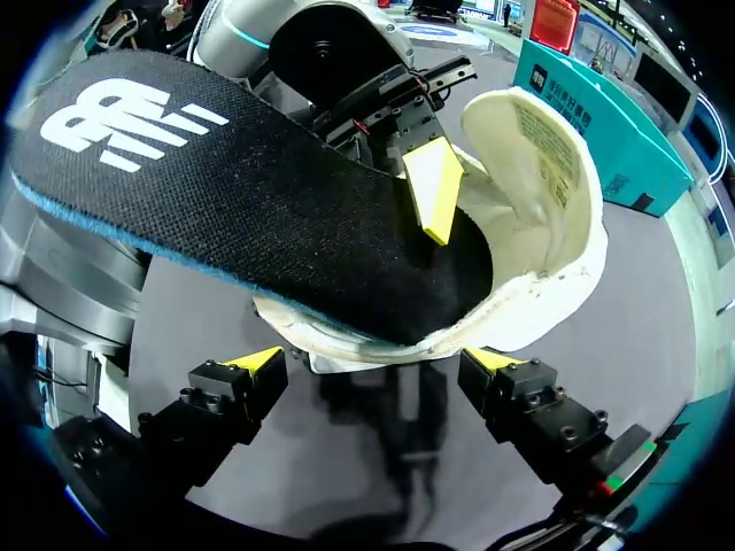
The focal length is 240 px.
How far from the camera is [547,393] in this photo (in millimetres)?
55

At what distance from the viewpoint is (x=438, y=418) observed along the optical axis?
0.503ft

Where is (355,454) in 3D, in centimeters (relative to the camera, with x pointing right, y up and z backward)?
(-1.3, -14.5, -14.4)

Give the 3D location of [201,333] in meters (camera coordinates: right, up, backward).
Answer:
(-0.168, -0.068, -0.189)

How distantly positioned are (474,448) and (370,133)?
0.239m

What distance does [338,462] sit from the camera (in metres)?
0.141

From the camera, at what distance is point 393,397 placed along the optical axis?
16.3cm

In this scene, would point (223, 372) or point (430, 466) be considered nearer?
point (223, 372)

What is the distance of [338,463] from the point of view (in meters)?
0.140

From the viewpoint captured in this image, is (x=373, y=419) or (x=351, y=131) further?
(x=373, y=419)

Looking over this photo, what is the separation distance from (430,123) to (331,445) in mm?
221

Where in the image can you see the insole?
[230,195]

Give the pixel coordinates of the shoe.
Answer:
[540,171]

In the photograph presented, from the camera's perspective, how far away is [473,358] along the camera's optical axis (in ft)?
0.305

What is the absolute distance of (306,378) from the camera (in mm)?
172

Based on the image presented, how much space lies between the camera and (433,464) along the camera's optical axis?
0.446 ft

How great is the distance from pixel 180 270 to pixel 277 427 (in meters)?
0.204

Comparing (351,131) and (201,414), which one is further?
(351,131)

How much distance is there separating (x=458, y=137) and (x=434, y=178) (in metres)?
0.257
